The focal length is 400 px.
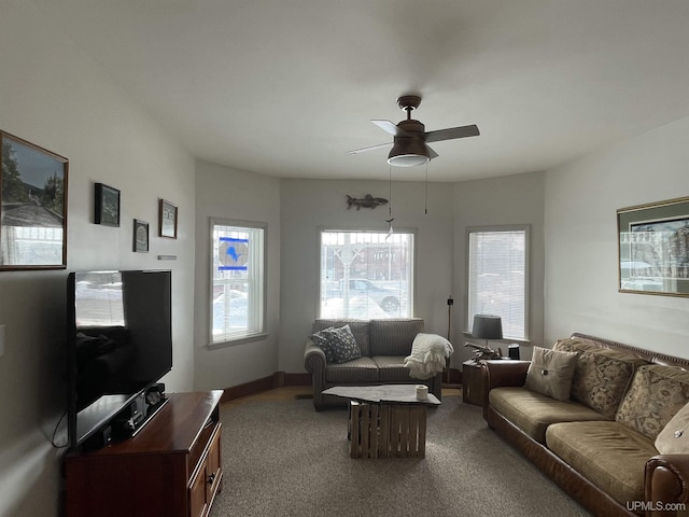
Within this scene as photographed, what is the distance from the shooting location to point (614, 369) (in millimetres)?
3098

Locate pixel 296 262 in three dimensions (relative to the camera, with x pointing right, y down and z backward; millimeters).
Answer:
(-622, 49, -5156)

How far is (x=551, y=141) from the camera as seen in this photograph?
3594 mm

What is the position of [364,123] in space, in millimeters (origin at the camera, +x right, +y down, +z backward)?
(158, -1069, -3141)

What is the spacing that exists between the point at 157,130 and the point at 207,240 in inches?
55.3

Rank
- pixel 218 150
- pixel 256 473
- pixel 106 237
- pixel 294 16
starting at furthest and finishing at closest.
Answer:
pixel 218 150, pixel 256 473, pixel 106 237, pixel 294 16

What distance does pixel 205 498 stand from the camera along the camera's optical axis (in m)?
2.29

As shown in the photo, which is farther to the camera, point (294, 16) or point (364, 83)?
point (364, 83)

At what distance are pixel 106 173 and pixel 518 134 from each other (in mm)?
3125

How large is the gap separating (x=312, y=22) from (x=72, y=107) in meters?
1.29

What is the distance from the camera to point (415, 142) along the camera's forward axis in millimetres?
2619

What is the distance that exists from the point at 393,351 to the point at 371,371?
0.68 meters

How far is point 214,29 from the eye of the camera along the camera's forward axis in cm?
189

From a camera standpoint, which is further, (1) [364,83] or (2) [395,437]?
(2) [395,437]

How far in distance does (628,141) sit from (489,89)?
73.1 inches

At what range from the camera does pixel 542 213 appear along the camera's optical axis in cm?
475

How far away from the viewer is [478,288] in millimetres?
5195

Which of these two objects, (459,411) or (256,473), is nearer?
(256,473)

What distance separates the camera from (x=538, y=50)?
80.4 inches

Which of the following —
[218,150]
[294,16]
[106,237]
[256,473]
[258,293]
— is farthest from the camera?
[258,293]

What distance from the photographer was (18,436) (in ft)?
5.38

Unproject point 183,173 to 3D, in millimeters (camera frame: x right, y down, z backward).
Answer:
(-1559, -819, -3846)

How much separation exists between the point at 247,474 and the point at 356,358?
6.42 feet
